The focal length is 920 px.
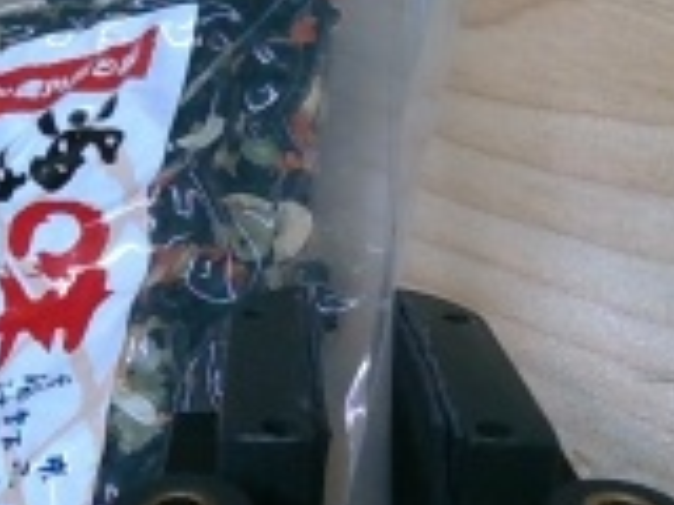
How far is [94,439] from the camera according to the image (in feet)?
0.34

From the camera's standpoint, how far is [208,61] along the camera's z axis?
154 mm

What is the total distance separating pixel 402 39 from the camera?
164mm

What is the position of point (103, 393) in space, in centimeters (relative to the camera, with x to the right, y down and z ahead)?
(-2.8, 1.7, 10.9)

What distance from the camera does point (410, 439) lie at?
3.43 inches

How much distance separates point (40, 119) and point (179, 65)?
0.03 m

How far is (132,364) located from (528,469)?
5.4 centimetres

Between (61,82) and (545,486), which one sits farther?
(61,82)

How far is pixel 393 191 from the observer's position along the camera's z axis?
0.459ft

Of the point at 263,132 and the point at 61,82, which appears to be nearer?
the point at 263,132

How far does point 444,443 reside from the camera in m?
0.08

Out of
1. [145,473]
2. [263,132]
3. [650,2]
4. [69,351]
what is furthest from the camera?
[650,2]

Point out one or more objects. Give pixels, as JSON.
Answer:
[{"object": "packet", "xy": [347, 465]}]

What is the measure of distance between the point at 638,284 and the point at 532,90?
0.04 m

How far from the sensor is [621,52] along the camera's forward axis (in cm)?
15.8

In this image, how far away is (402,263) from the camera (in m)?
0.14

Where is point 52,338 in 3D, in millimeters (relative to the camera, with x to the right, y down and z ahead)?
(-38, 12, 121)

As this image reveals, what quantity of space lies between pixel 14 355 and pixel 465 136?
0.08 m
